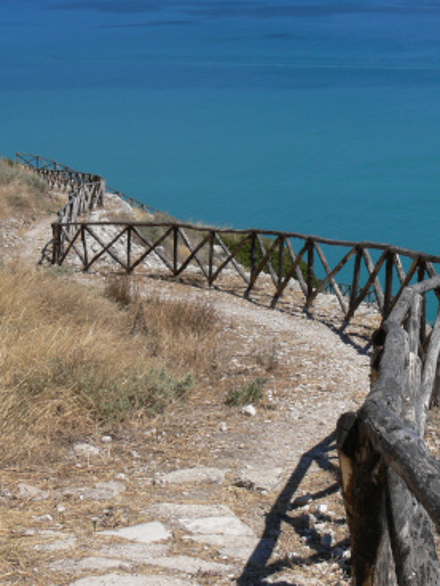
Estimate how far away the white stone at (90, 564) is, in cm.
360.5
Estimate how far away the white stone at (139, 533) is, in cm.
403.5
